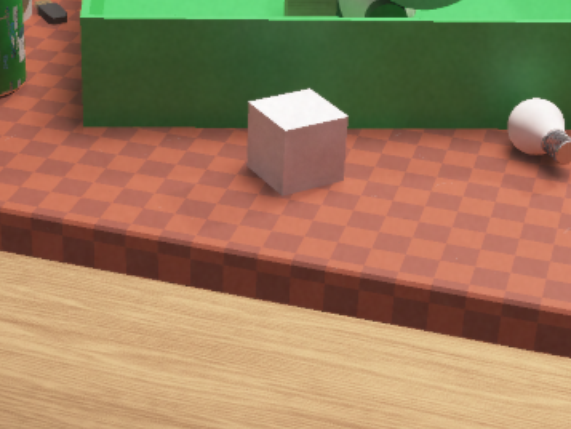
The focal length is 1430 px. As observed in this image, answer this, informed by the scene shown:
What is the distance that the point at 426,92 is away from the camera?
92.2 centimetres

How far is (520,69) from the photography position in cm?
91.9

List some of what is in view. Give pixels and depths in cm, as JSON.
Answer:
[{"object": "bulb", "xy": [541, 132], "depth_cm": 88.4}]

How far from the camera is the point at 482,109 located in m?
0.932

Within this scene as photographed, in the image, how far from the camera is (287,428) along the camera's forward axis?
1649 mm
